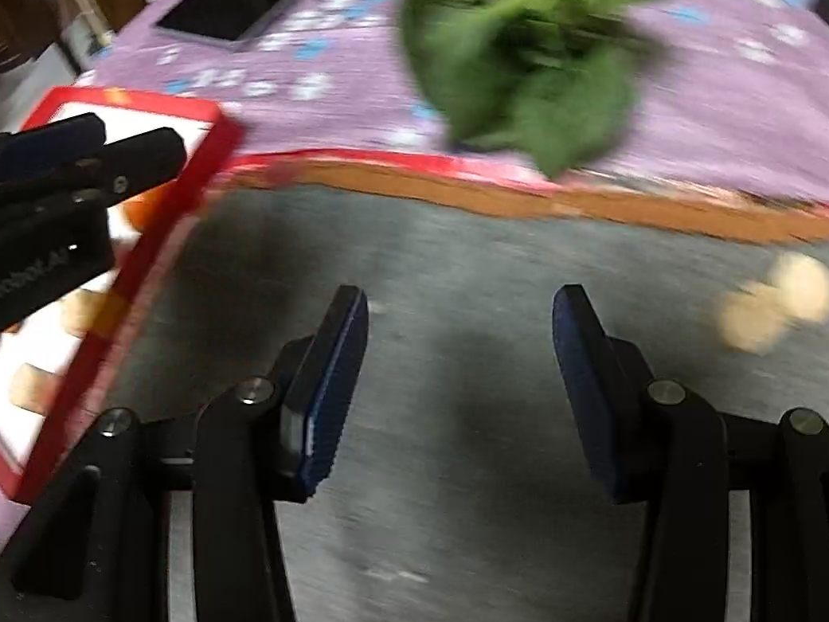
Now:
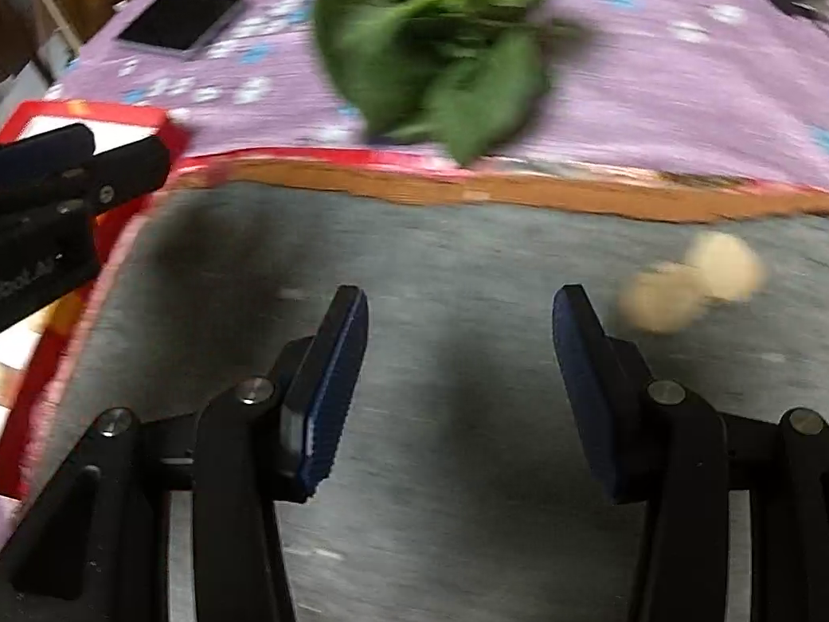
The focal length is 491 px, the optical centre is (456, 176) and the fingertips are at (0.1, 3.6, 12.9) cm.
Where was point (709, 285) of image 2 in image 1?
[791, 305]
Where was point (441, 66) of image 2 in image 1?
[524, 73]
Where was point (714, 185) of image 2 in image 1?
[790, 207]
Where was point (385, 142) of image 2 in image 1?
[465, 150]
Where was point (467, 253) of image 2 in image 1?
[556, 268]
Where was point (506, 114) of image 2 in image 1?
[602, 128]
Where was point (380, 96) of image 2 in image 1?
[469, 102]
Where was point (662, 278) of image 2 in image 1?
[749, 298]
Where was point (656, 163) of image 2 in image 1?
[734, 183]
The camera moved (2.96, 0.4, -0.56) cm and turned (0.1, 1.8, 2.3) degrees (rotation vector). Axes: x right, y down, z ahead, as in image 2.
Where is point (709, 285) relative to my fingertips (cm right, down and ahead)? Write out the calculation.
In image 1: (791, 305)
Lens distortion: too large to triangulate
Estimated depth ≈ 14.9 cm
Right of the camera ≈ 8.6 cm
Down from the camera ≈ 3.7 cm
From the fingertips = (right, down, depth) - fingertips = (8.6, 3.7, 14.9) - (0.1, 3.6, 12.9) = (8.5, 0.1, 2.0) cm
Would the fingertips close on that exact spot? no
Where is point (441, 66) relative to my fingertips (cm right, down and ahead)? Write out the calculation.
In image 1: (524, 73)
Lens distortion: small
Corrected for the turn = (524, 73) rotated by (-0.1, -1.8, -2.3) degrees = (504, 72)
Disparity in x = 504 - 441 = 63 px
Pixels from centre = 504 - 456 = 48 px
Depth = (focal length · move right - pixels from centre · move ahead) / disparity = (491 · 2.96 - 48 · (-0.56)) / 63 = (1453.36 - (-26.88)) / 63 = 1480.24 / 63 = 23.5 cm
Right of the camera = (x - centre x) · depth / focal length = (441 - 456) · 23.5 / 491 = -0.7 cm
Down from the camera = (y - centre y) · depth / focal length = (66 - 176) · 23.5 / 491 = -5.3 cm
From the fingertips = (right, down, depth) - fingertips = (-0.7, -5.3, 23.5) - (0.1, 3.6, 12.9) = (-0.8, -8.9, 10.6) cm
Would the fingertips close on that exact spot? no
